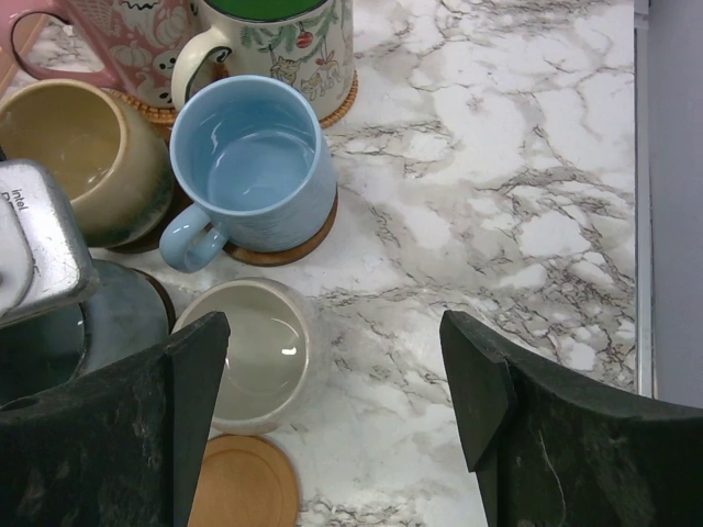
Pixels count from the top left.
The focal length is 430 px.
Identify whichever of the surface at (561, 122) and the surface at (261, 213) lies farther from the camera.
That would be the surface at (561, 122).

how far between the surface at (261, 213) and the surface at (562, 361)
Just about 25.0 centimetres.

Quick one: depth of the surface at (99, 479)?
It's about 7.2 centimetres away.

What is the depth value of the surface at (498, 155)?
36.7 centimetres or so.

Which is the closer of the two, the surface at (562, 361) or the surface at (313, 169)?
the surface at (313, 169)

